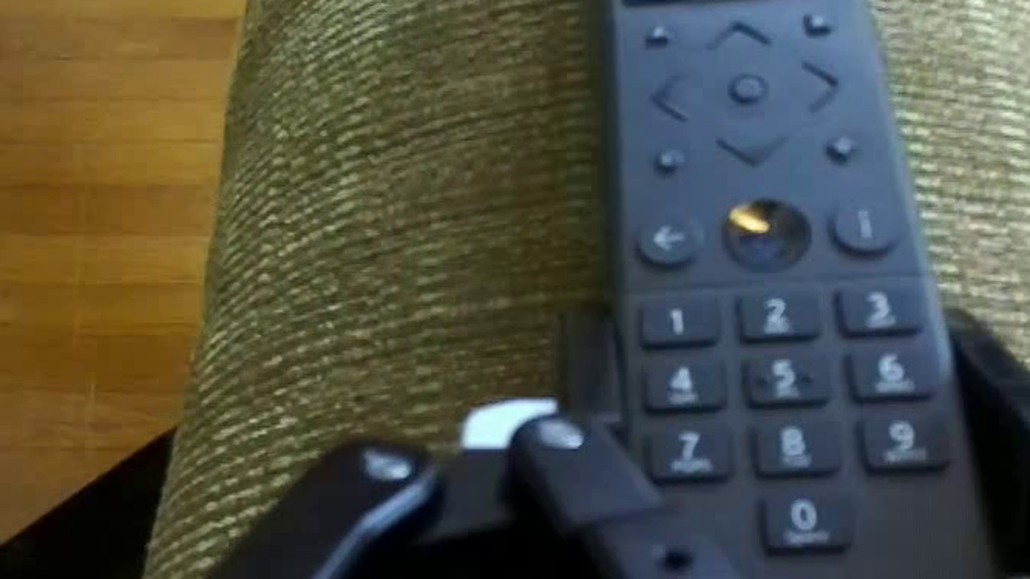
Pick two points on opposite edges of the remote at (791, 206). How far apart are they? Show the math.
Real span ~ 4.5 cm
Edges: (613, 246), (908, 180)
Span in the image = sqrt((908 - 613)**2 + (246 - 180)**2) = 302 px
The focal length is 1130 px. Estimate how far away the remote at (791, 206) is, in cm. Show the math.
Depth = focal length * real span / span in the image = 1130 * 4.5 / 302 = 16.8 cm
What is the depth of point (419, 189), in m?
0.222
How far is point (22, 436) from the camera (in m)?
0.965
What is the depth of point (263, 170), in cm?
25.8
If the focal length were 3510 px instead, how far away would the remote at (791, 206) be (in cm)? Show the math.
Depth = focal length * real span / span in the image = 3510 * 4.5 / 302 = 52.3 cm
